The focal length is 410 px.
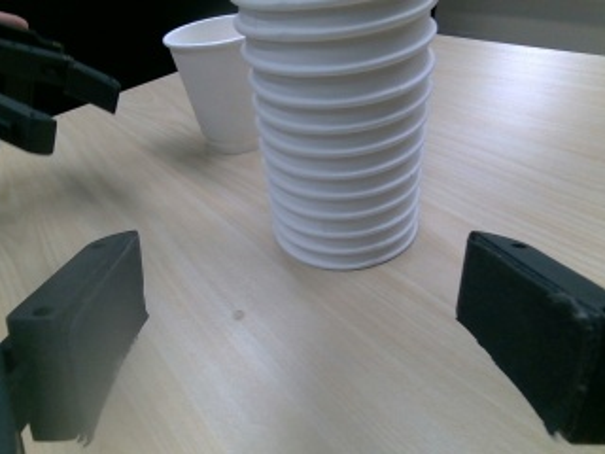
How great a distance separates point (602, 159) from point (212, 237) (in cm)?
26.3

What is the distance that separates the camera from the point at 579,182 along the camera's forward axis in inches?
10.79

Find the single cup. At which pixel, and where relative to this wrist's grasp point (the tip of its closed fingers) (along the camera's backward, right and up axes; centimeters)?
(212, 80), offset (-19.1, -6.6, 11.7)

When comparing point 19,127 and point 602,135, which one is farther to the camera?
point 602,135

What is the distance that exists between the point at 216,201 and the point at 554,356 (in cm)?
24.6

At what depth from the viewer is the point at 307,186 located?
0.199m

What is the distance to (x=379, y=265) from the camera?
0.229 metres

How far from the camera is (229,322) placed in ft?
0.676

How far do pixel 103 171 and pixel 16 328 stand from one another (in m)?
0.325

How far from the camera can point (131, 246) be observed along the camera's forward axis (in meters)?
0.086

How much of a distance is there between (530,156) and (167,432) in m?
0.289

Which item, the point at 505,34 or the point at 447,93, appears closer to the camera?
the point at 447,93

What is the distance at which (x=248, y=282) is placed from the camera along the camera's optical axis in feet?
0.742

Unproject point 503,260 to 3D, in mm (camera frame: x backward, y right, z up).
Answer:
(-87, 40, -7)

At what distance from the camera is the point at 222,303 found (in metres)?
0.216

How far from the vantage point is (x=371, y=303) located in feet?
0.687

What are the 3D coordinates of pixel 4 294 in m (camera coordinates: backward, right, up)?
(-0.236, -0.184, -0.042)

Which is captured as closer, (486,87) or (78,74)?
(78,74)
